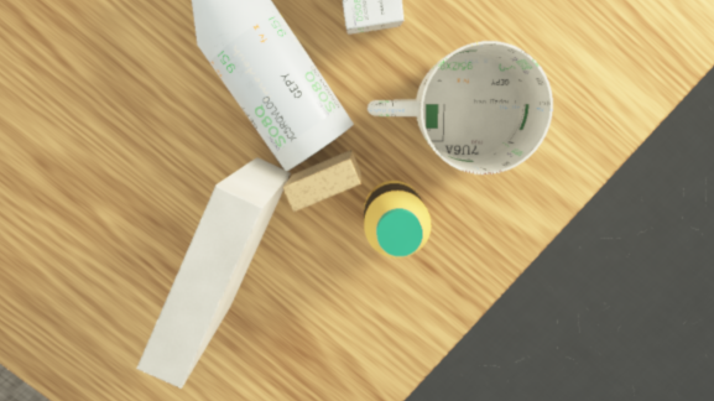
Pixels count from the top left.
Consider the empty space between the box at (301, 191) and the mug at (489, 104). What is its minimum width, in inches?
1.2 inches
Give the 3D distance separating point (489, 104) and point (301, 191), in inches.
6.2 inches
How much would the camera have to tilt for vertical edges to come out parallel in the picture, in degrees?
81 deg
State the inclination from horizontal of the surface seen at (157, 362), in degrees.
0 deg
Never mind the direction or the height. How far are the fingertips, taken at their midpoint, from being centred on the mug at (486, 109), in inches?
4.2 inches
